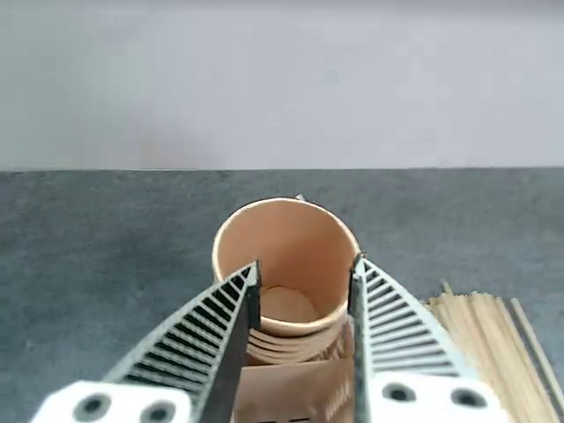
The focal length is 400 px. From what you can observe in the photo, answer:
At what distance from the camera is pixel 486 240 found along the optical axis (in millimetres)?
450

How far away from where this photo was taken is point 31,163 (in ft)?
1.615

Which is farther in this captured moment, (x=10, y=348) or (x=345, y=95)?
(x=345, y=95)

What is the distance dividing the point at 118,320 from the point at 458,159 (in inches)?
17.57

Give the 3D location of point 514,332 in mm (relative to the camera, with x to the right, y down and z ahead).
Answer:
(222, 115, 381)

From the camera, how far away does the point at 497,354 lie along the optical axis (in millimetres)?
367

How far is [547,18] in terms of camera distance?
1.267 ft

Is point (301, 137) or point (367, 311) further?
point (301, 137)

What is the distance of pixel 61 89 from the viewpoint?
0.418m

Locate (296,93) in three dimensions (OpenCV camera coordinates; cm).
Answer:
(1.7, -13.0, 43.9)

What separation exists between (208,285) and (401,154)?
0.295 m

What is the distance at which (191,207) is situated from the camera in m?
0.468

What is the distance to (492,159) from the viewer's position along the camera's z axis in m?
0.524

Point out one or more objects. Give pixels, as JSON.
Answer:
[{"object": "top cup", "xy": [286, 256]}]

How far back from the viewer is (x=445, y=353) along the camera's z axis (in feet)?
0.285

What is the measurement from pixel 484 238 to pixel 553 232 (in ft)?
0.275

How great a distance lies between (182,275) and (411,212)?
0.271 meters

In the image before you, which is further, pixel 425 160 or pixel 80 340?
pixel 425 160
